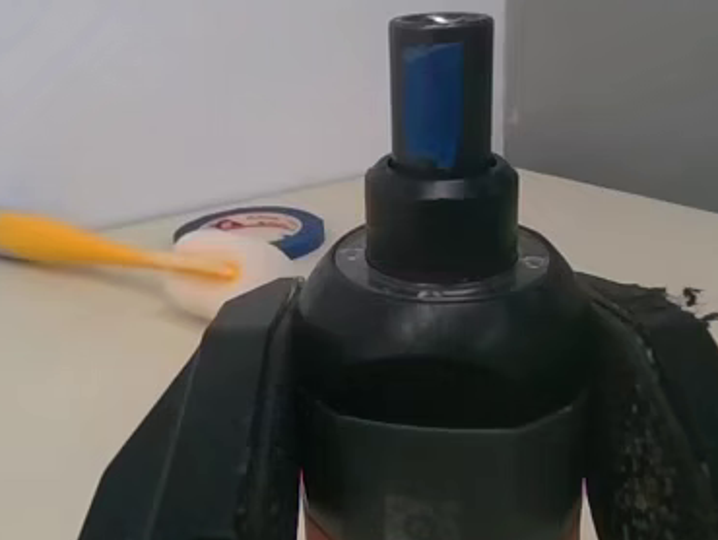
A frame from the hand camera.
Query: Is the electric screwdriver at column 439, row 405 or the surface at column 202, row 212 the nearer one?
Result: the electric screwdriver at column 439, row 405
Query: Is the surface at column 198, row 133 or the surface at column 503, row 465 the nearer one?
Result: the surface at column 503, row 465
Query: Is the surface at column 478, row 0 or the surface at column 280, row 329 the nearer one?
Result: the surface at column 280, row 329
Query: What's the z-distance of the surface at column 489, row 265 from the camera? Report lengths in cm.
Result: 8.0 centimetres
